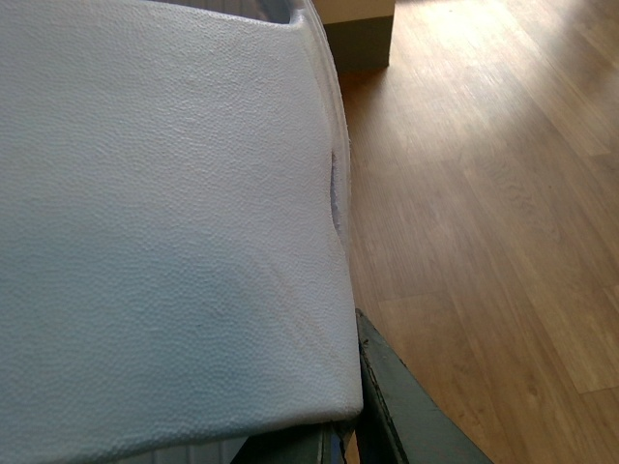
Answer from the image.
Query: Which of pixel x=559, y=444 and pixel x=377, y=226 is the camera farther from?
Result: Pixel x=377, y=226
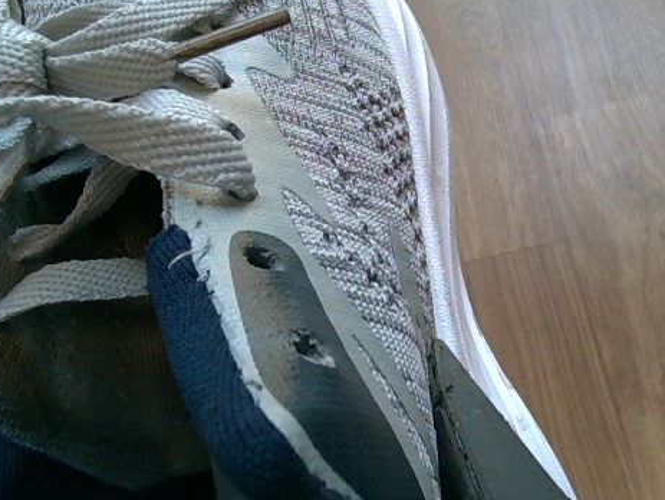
Query: Which of pixel x=606, y=94 and pixel x=321, y=216 is the camera farther from?
Result: Pixel x=606, y=94
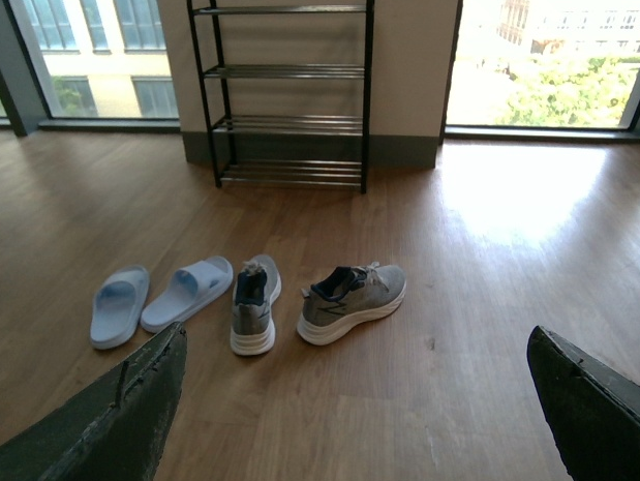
Query: Which of pixel x=27, y=319 and pixel x=458, y=460 is the camera farther from?
Result: Pixel x=27, y=319
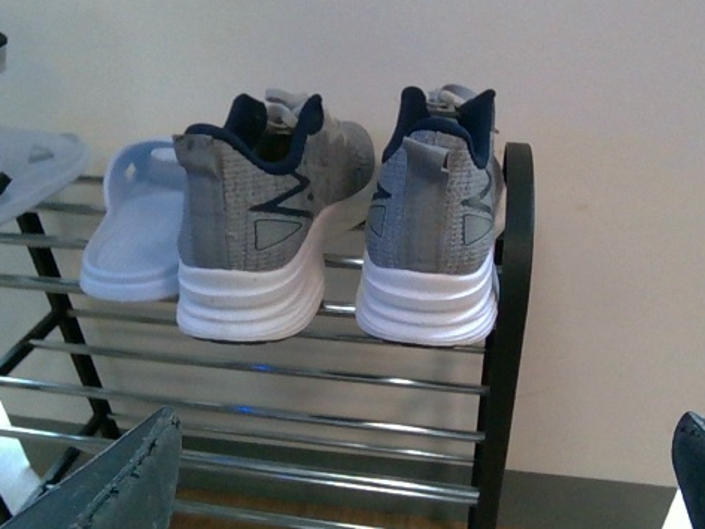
Query: Which of pixel x=146, y=212 and pixel x=678, y=258 is the camera farther from?
Result: Pixel x=678, y=258
